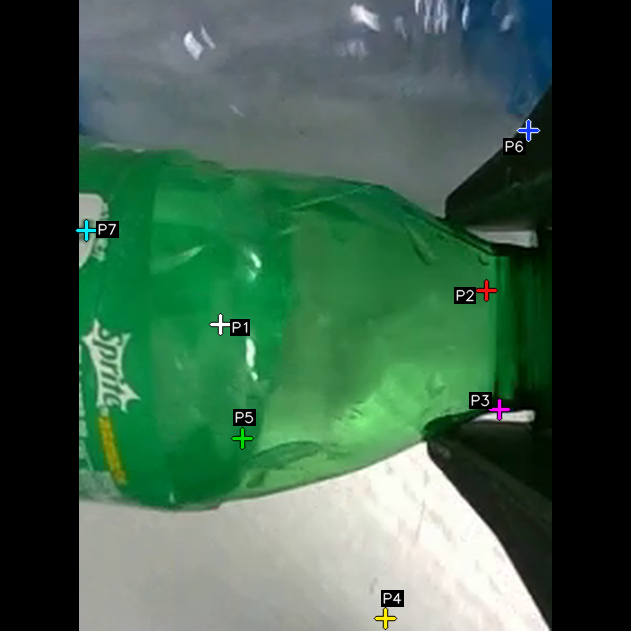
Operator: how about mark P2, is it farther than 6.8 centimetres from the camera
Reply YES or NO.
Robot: YES.
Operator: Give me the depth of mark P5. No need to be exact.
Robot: 13 centimetres.
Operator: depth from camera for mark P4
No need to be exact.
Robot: 21 centimetres.
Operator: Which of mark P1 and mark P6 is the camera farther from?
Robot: Mark P1.
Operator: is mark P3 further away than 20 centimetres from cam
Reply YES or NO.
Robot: NO.
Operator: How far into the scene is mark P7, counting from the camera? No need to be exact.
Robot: 13 centimetres.
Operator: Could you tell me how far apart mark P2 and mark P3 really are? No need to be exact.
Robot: 2 centimetres.
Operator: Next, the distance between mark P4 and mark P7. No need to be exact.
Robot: 13 centimetres.
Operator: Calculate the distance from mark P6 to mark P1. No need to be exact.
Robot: 5 centimetres.
